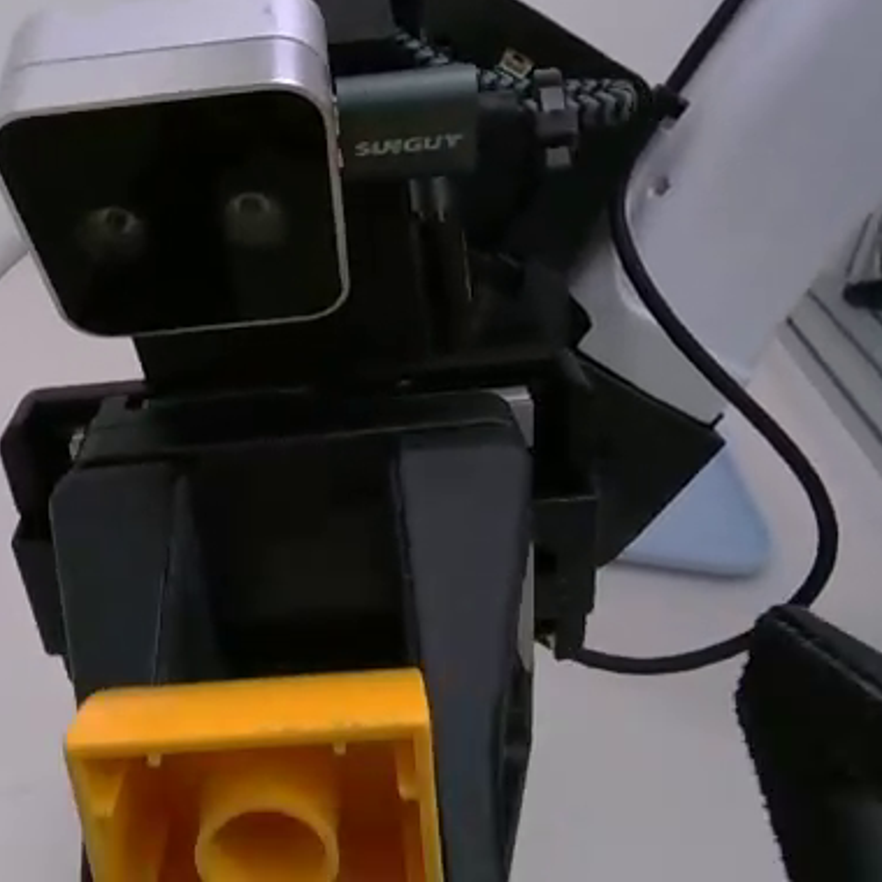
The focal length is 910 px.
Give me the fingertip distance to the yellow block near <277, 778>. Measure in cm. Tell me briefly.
1.2 centimetres away.
